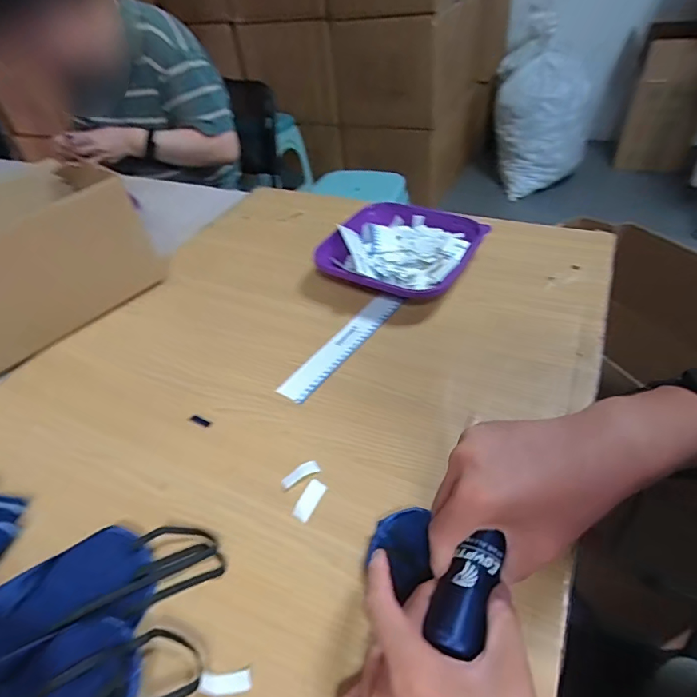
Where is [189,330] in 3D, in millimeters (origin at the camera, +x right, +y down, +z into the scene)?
(-195, -22, 552)

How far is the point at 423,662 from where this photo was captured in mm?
229

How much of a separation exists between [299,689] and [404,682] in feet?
0.319

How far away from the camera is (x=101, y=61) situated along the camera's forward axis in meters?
1.040

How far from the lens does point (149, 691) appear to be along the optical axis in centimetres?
28.5

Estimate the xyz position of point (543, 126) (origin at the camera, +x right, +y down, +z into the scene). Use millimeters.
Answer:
(892, -1016, 2062)

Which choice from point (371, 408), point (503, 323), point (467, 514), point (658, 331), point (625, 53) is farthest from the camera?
point (625, 53)

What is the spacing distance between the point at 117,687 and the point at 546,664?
264 mm

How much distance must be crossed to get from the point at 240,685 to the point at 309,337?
1.085 feet

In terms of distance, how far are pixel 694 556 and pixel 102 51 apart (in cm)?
146.0

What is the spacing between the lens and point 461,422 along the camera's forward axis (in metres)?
0.418

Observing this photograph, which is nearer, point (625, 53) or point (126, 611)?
point (126, 611)

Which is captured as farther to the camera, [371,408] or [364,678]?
[371,408]

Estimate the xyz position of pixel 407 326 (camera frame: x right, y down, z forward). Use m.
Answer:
(0.068, -0.025, 0.519)

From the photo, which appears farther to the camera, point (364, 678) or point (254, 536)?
point (254, 536)

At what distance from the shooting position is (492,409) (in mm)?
426

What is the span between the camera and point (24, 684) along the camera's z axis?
280mm

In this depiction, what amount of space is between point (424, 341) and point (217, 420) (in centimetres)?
23.5

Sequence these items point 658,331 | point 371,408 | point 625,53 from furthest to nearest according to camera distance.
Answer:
1. point 625,53
2. point 658,331
3. point 371,408

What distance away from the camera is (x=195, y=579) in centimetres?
33.4

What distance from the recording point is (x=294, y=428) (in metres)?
0.431

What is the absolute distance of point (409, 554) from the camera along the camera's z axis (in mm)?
326

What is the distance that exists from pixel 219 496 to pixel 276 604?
4.13 inches
